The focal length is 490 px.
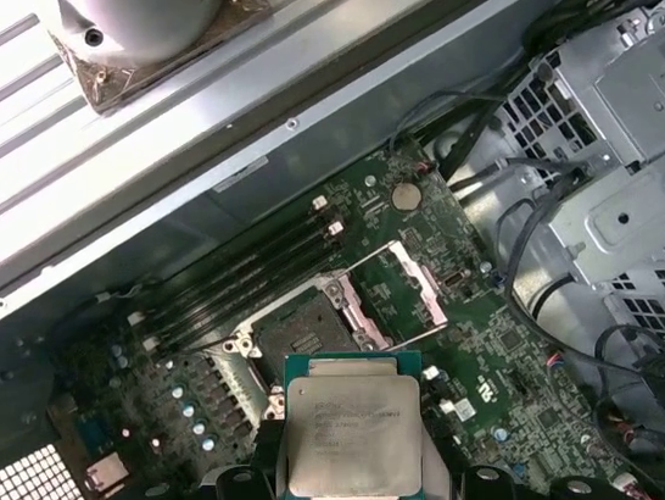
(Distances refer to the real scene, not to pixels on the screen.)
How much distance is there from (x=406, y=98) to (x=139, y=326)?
22.5 cm

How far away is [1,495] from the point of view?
24.1 cm

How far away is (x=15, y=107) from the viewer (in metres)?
0.380

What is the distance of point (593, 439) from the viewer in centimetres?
32.9

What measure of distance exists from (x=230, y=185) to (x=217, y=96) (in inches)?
6.49

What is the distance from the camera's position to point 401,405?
0.156 m

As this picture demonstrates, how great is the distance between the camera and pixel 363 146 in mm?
329

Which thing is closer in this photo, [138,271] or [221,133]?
[221,133]

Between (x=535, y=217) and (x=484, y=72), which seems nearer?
(x=535, y=217)

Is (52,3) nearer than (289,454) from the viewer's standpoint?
No

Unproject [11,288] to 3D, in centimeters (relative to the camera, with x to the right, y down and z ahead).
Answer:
(-13.0, 1.5, 19.1)

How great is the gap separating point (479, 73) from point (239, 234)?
0.197 meters

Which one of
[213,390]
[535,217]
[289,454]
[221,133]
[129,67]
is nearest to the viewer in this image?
[289,454]

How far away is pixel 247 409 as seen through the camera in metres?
0.332

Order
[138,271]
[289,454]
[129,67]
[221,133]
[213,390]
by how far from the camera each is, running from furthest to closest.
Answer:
[129,67], [213,390], [138,271], [221,133], [289,454]

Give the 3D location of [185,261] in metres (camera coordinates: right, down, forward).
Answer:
(-0.103, 0.008, 0.338)

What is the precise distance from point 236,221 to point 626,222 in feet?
0.741

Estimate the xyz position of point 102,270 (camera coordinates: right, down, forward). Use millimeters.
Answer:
(-123, 11, 257)

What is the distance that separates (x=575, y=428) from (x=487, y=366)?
73 millimetres

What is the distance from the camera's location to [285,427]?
15.3cm

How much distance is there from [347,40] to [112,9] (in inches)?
6.64

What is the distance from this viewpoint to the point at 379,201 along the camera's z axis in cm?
34.3

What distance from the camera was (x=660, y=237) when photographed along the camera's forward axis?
0.259 m
